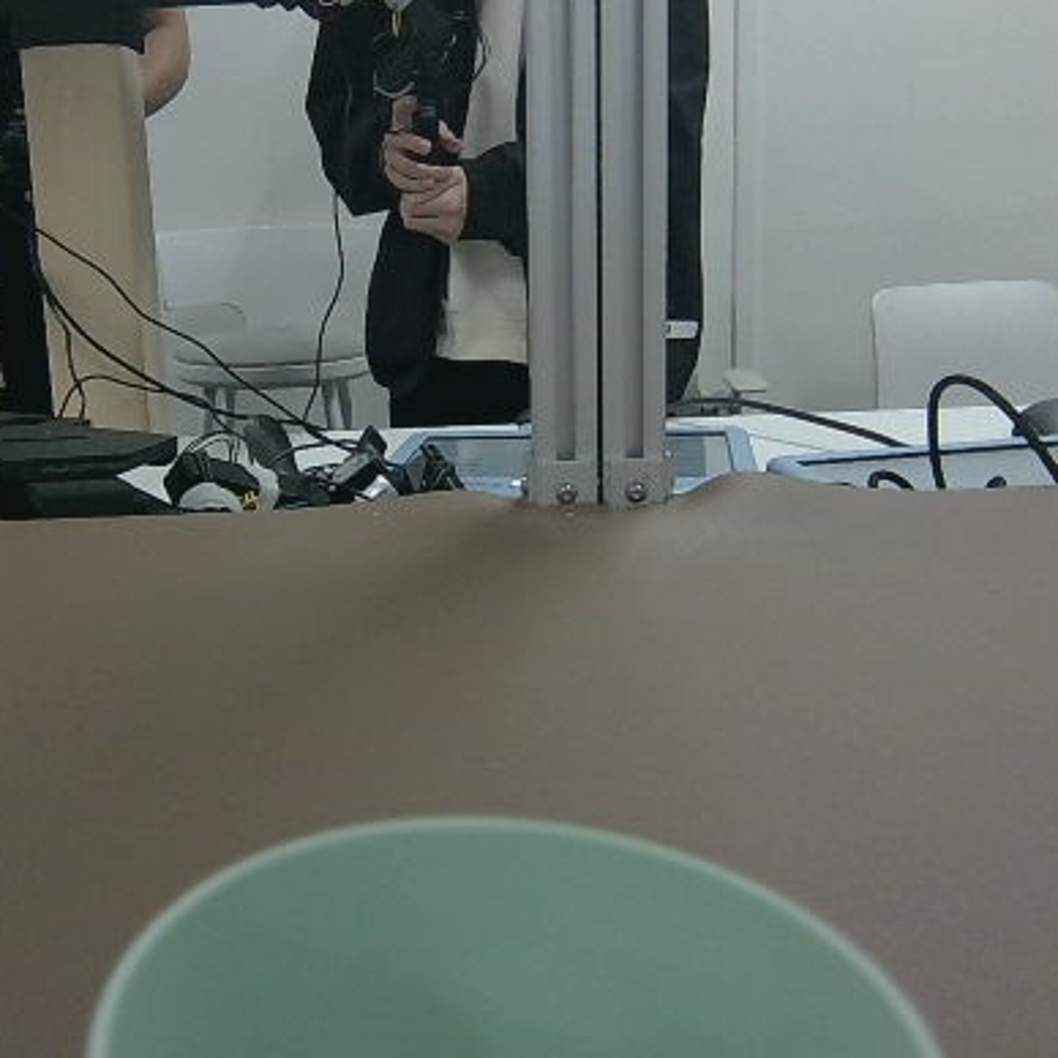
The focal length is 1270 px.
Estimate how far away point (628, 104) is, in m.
0.569
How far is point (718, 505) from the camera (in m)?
0.607
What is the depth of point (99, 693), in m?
0.425
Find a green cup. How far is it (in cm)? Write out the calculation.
Pixel: (429, 936)
Endpoints: (137, 938), (843, 938)
Span in the image = 843 - 137 = 706 px
Real span ≈ 15.6 cm
Depth = focal length · real span / span in the image = 1270 · 15.6 / 706 = 28.1 cm
